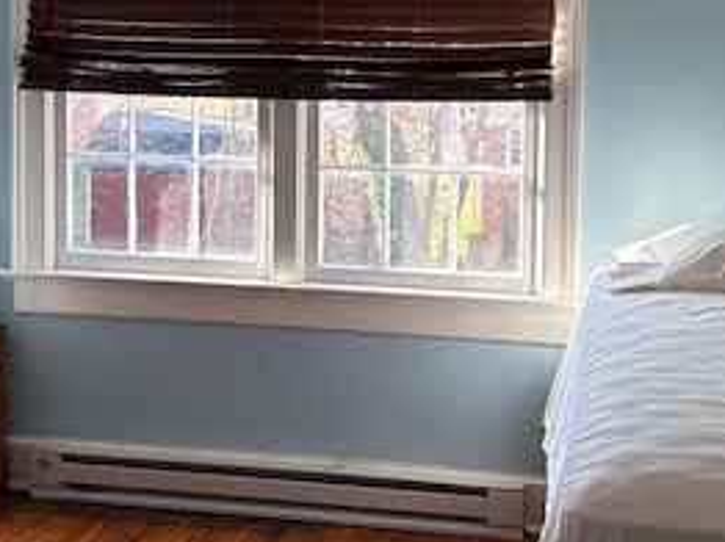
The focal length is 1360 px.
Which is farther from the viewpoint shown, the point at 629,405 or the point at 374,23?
the point at 374,23

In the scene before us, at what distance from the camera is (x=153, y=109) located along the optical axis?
3.97 m

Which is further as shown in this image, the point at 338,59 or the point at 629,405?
the point at 338,59

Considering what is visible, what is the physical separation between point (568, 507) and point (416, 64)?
6.34ft

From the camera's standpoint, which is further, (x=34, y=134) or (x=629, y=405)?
(x=34, y=134)

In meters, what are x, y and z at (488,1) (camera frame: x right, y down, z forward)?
(0.34, -0.72, 3.61)

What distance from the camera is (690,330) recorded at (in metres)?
2.80

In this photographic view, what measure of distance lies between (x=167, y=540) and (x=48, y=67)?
1.37m

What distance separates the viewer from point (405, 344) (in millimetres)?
3864

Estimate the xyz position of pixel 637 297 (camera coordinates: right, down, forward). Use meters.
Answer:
(0.63, 0.06, 3.15)

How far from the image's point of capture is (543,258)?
3755mm

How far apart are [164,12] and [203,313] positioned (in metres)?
0.87

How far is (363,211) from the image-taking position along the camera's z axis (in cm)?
390

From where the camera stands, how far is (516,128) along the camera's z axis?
378 cm

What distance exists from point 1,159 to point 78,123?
0.25 m

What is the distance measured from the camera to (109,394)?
407 centimetres

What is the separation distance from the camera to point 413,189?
12.7ft

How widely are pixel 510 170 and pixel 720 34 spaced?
678 millimetres

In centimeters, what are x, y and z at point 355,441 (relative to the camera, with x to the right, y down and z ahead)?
(-2, 48, 395)

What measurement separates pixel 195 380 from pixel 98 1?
3.70 ft

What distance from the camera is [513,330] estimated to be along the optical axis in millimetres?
3775
